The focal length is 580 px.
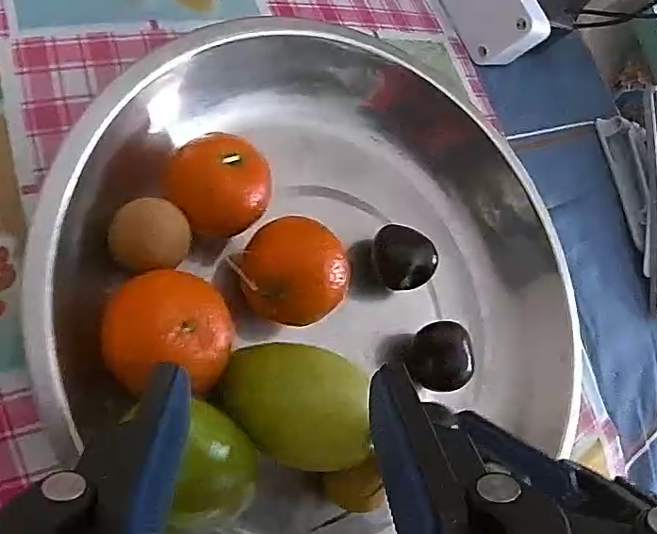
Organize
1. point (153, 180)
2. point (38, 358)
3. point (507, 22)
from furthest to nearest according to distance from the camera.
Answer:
1. point (507, 22)
2. point (153, 180)
3. point (38, 358)

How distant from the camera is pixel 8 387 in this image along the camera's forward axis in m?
0.158

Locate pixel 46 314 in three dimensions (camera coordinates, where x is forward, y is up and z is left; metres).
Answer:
(0.141, -0.014, 0.075)

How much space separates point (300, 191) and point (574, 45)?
34.0cm

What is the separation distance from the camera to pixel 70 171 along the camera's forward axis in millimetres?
154

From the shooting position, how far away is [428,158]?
0.272 meters

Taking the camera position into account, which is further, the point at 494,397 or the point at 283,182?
the point at 494,397

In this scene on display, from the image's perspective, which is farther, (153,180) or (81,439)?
(153,180)

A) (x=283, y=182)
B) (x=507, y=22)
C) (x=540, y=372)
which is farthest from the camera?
(x=507, y=22)

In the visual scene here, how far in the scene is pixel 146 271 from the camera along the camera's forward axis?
17.8 centimetres

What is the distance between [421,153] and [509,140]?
9.4cm

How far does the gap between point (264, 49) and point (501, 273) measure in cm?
15.5

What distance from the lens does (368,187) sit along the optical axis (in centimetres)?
25.7

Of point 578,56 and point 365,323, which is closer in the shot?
point 365,323

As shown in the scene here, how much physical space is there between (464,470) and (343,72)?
19.2 centimetres

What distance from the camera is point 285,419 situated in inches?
6.72

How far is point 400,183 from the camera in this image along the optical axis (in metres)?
0.267

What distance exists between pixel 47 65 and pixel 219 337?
0.405 ft

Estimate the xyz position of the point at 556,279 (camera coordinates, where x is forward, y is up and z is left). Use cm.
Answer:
(26.6, -0.7, -11.1)

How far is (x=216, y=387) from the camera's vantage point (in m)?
0.179

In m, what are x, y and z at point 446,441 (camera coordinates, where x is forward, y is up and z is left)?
(0.097, -0.030, -0.021)

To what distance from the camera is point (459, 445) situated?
96mm

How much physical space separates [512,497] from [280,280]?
12.1 cm
